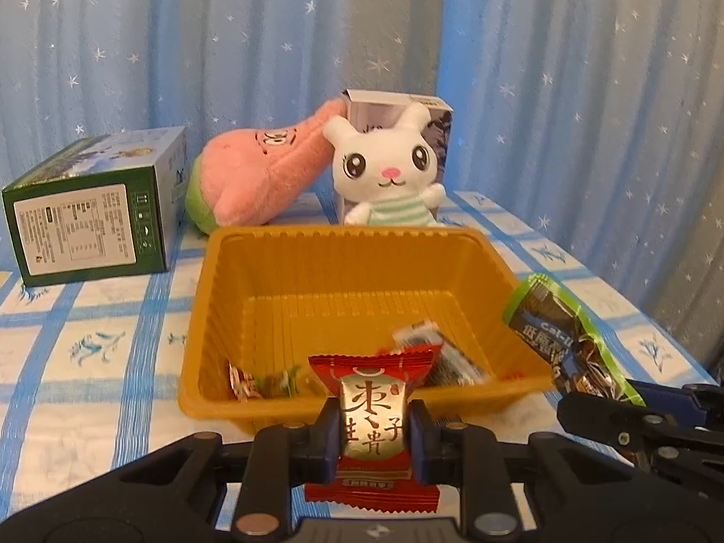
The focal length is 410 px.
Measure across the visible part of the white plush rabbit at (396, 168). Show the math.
Real size ≈ 12.1 cm
Edge pixels: (333, 181), (436, 161)
Size in the image = sqrt((436 - 333)^2 + (181 - 161)^2) = 105 px
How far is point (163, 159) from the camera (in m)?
0.399
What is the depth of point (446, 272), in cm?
42.3
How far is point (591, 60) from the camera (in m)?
0.607
